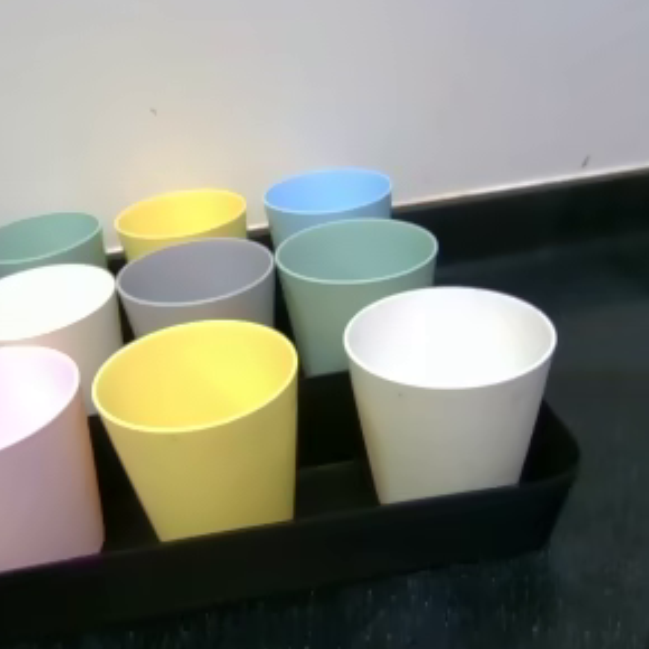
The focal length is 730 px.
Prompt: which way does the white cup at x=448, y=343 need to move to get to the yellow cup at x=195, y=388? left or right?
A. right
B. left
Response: B.

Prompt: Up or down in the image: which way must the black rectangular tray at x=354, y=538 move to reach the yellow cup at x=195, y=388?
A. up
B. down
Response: A.

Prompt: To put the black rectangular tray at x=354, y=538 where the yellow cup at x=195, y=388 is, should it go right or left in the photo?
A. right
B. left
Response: B.

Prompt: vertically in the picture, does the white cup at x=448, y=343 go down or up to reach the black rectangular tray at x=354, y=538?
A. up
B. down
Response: B.

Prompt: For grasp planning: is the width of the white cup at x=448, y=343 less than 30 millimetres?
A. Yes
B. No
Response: B.

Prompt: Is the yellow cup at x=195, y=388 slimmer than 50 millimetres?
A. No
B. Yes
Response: A.

